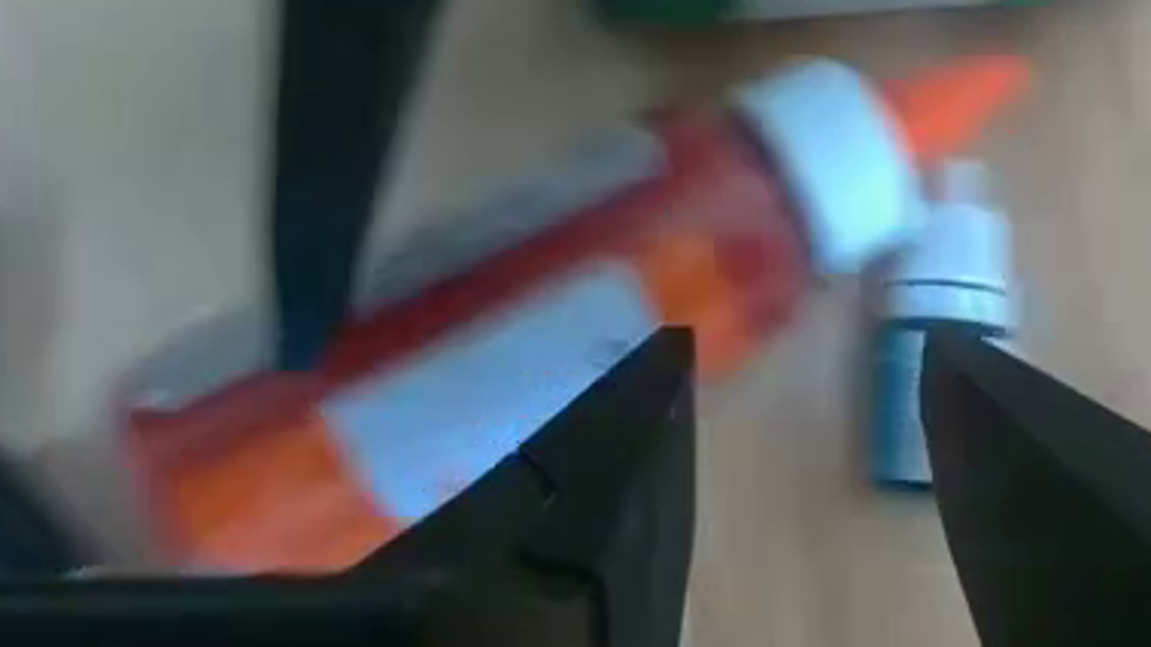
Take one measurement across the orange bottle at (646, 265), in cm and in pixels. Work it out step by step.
Real size ≈ 12.1 cm
Edge pixels: (155, 515), (1027, 72)
Apparent size = √((1027 − 155)² + (515 − 72)²) = 978 px
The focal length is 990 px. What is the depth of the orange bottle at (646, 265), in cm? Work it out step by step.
Depth = focal length × real size / apparent size = 990 × 12.1 / 978 = 12.2 cm
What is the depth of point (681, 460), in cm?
8.7
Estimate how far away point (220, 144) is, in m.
0.148
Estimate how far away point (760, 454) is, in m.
0.141
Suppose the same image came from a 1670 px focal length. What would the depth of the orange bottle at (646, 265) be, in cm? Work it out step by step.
Depth = focal length × real size / apparent size = 1670 × 12.1 / 978 = 20.7 cm
